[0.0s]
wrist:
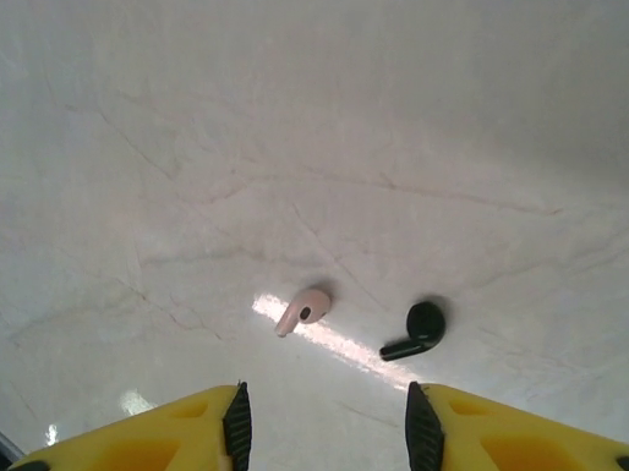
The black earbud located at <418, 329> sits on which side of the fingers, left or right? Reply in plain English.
Pretty sure it's right.
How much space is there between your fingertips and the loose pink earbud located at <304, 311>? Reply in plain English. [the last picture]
10.9 cm, roughly.
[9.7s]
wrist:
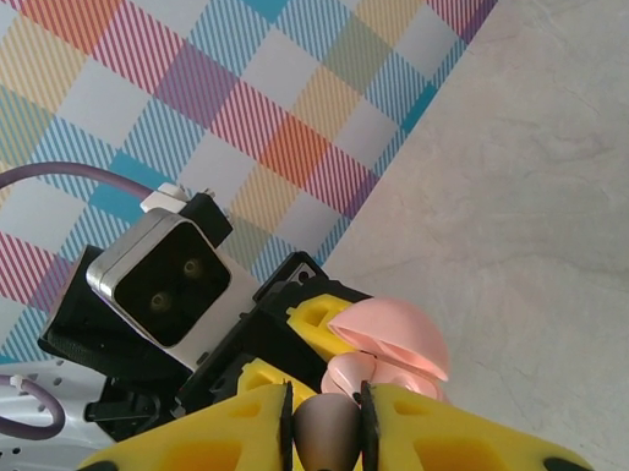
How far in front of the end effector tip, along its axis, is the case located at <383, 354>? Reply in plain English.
5.7 cm along the approach axis.
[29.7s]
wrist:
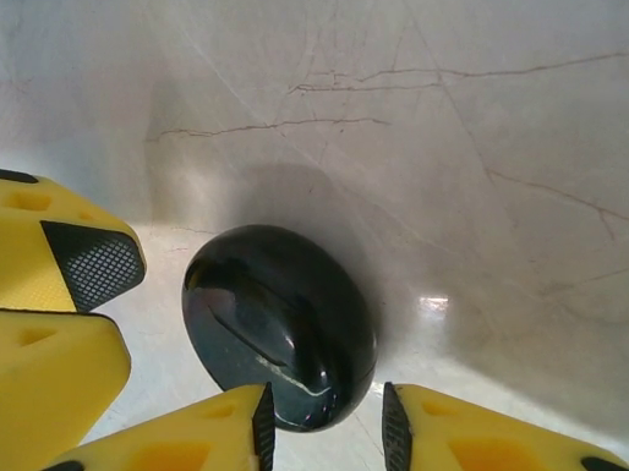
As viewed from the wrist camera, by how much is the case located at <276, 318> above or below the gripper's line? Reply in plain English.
1.6 cm up.
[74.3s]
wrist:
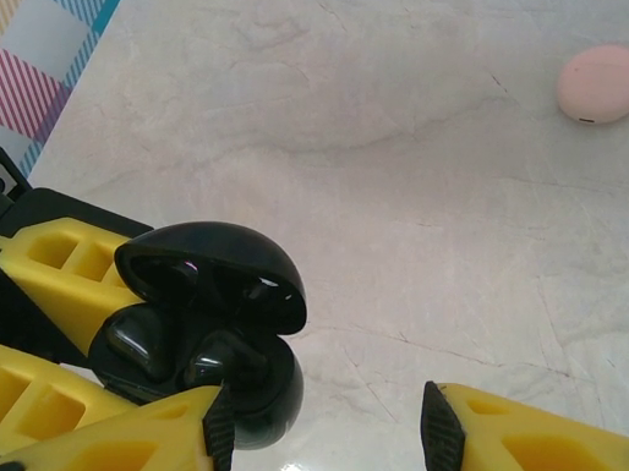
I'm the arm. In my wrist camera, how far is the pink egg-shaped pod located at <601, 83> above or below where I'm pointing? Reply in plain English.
Target offset 2.4 cm up.
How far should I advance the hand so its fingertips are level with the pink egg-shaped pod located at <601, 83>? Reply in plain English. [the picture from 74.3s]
22.9 cm more.
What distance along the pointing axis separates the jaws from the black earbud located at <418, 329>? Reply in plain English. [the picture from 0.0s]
Estimated 8.0 cm.
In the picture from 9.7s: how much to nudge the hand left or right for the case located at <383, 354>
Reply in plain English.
1.9 cm right or so.
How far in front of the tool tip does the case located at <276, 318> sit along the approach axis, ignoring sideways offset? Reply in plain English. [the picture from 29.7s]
About 0.8 cm along the axis.
